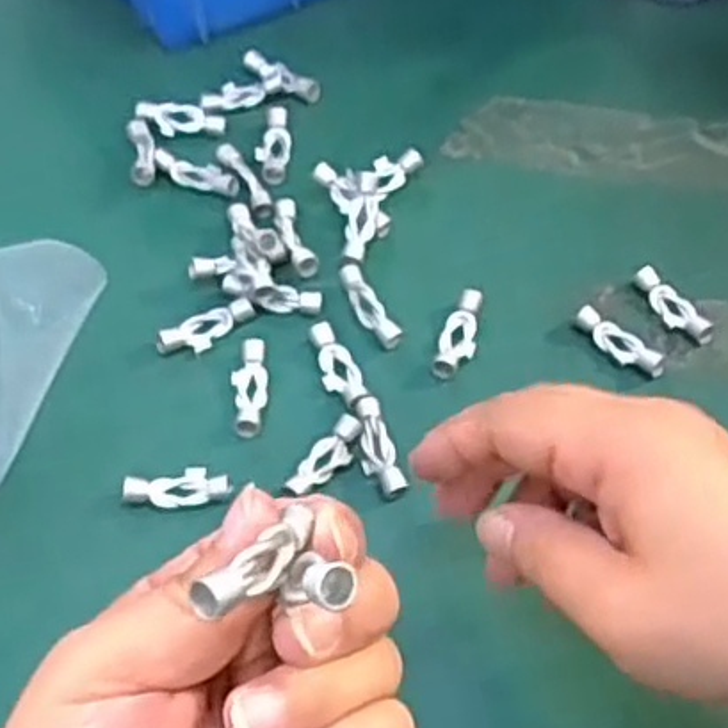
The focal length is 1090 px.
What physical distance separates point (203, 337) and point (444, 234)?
106 mm

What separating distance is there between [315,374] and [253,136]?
0.12 meters

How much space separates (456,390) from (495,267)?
62mm

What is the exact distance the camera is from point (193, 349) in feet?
1.33

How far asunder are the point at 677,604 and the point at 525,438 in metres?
0.06

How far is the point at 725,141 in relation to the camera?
468 millimetres

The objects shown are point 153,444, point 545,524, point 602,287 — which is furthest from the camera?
point 602,287

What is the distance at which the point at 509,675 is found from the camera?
0.34 m

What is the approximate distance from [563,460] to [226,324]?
0.573 feet

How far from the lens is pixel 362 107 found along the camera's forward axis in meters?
0.48

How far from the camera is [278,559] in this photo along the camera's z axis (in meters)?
0.22

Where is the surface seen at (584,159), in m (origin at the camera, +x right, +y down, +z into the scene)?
(0.093, -0.086, 0.461)

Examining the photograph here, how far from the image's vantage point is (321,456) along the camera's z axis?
0.38 m

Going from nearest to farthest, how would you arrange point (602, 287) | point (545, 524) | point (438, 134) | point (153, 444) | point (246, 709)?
point (246, 709) → point (545, 524) → point (153, 444) → point (602, 287) → point (438, 134)

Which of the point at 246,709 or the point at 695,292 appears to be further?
the point at 695,292

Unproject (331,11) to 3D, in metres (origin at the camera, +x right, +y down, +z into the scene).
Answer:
(-0.015, -0.163, 0.514)

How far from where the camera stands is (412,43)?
504 millimetres

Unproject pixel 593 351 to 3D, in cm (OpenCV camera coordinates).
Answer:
(8.6, -0.5, 40.6)

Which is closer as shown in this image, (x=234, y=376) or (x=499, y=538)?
(x=499, y=538)

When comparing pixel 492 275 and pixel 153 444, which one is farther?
pixel 492 275

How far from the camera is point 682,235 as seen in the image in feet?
1.42

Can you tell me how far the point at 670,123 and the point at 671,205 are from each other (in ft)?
0.16

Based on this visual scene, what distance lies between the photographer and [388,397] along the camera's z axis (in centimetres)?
39.0
